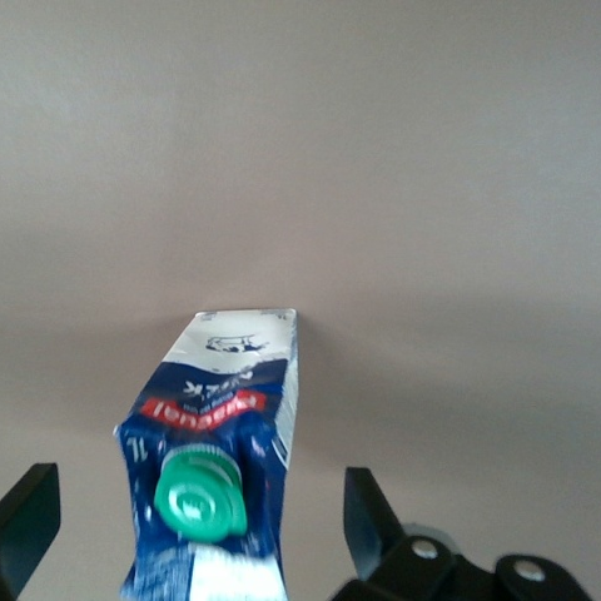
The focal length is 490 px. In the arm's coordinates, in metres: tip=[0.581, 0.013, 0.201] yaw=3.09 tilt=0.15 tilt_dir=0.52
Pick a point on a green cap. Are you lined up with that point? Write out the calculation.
Green cap: pixel (198, 495)
Where the gripper would land: (209, 468)
Offset right in the image ~ -0.004 m
Offset up in the image ~ -0.009 m
Image right, in the arm's axes = (cos(yaw), sin(yaw)) = (cos(3.09), sin(3.09)) = (-0.999, 0.052)
Image up, in the arm's axes = (-sin(yaw), cos(yaw)) = (-0.052, -0.999)
Move = offset right * image right + offset up * image up = -0.004 * (-0.999, 0.052) + (-0.009) * (-0.052, -0.999) = (0.004, 0.009) m
Goal = tip + move = (0.581, 0.013) + (0.004, 0.009) = (0.585, 0.022) m
Distance to move = sqrt(0.004**2 + 0.009**2) = 0.010 m
Lined up (within 0.02 m)? 0.010 < 0.02, so yes
